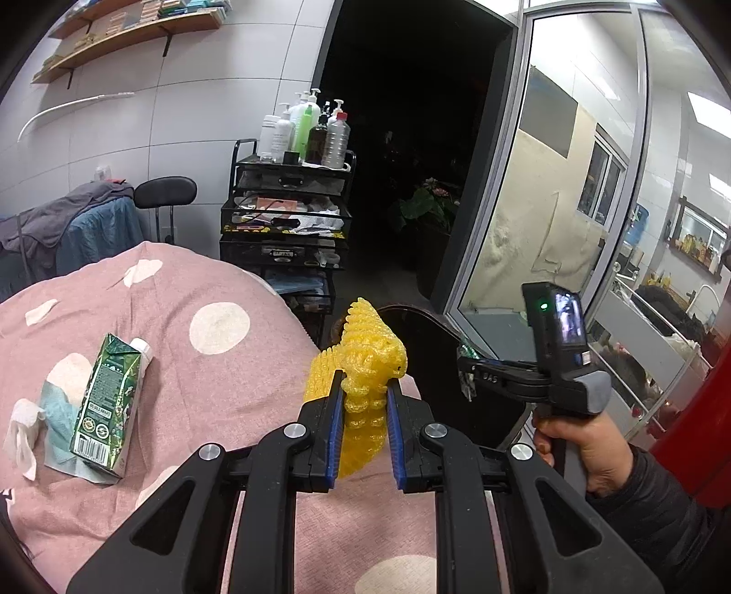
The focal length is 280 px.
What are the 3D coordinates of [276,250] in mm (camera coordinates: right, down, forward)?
(-223, -139, 660)

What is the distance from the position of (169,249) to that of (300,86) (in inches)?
39.94

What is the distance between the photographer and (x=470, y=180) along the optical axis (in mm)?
1436

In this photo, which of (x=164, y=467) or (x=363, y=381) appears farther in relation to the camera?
(x=164, y=467)

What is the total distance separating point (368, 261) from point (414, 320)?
6.532 ft

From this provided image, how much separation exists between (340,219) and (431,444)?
69.7 cm

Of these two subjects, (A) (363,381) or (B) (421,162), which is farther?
(B) (421,162)

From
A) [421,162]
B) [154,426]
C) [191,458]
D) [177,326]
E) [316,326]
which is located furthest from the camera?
[421,162]

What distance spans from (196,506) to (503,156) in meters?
1.692

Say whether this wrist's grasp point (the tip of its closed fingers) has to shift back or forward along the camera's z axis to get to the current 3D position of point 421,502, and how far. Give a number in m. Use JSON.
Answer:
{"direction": "forward", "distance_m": 0.020}

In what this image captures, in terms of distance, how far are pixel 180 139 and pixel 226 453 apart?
1371 mm

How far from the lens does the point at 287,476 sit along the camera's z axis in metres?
0.061

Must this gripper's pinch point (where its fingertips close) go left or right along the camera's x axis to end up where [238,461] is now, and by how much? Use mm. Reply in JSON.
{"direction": "left", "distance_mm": 39}

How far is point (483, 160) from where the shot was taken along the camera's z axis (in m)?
1.317

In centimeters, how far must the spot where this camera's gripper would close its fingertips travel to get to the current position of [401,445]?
5.6

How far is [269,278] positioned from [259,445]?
79.2cm

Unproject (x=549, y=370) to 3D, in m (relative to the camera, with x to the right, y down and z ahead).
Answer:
(0.145, 0.050, 0.185)

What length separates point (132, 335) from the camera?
21.9 cm

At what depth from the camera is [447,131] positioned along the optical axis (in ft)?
7.129

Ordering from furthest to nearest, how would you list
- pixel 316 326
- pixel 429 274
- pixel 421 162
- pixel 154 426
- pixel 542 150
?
1. pixel 421 162
2. pixel 429 274
3. pixel 542 150
4. pixel 316 326
5. pixel 154 426

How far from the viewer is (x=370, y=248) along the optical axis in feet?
8.980

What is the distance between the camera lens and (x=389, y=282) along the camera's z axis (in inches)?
85.77

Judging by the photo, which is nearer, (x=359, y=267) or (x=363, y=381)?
(x=363, y=381)

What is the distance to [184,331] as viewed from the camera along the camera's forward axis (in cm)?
24.2

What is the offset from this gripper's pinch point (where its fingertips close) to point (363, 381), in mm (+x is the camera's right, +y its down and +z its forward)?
(-1, -6, -25)

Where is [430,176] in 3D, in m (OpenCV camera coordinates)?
(0.631, -1.302, 2.541)

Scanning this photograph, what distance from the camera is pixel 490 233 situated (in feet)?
4.975
